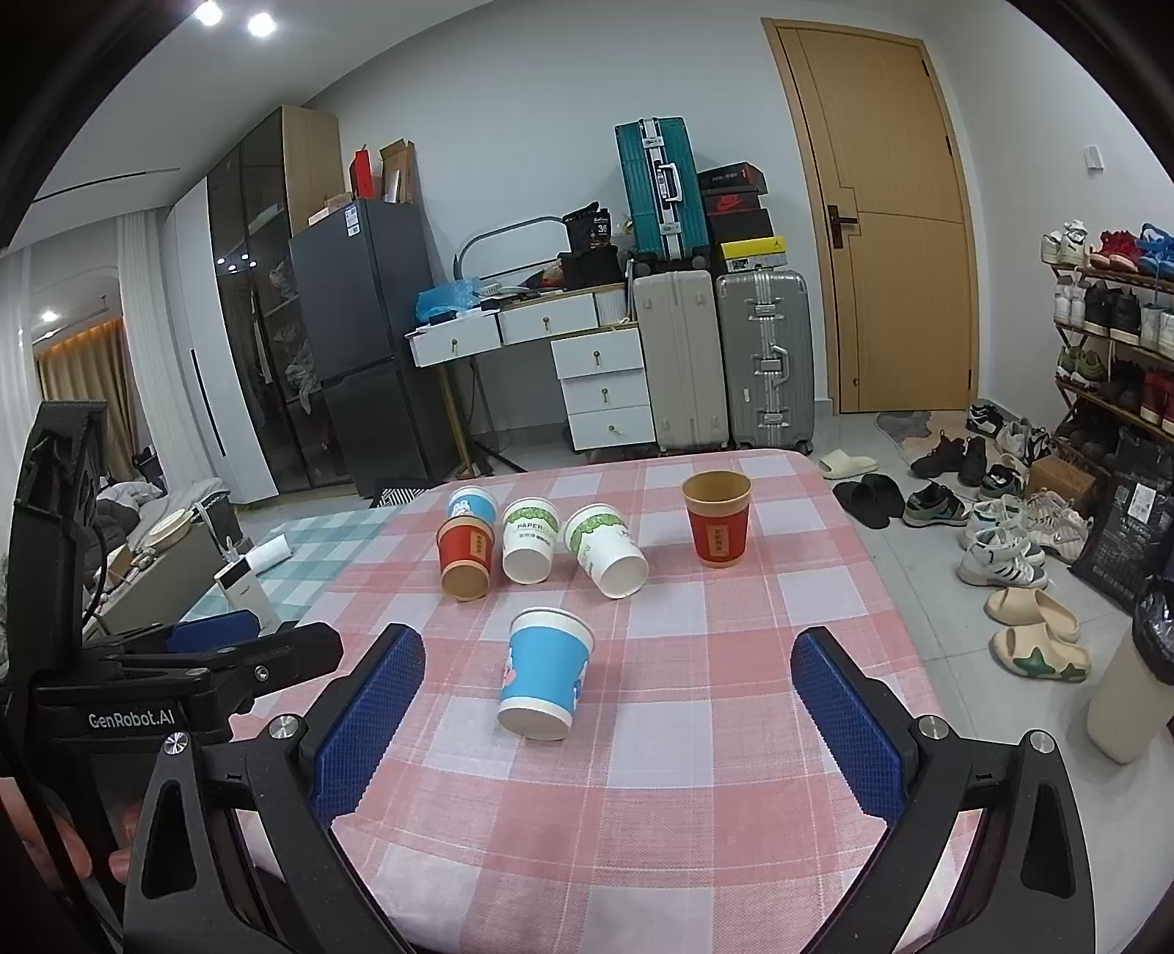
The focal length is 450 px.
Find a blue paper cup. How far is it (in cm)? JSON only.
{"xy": [552, 643], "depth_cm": 32.4}
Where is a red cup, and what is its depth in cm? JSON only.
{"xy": [723, 521], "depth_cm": 43.7}
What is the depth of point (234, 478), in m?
2.38
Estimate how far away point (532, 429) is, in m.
2.39
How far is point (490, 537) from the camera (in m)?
0.54
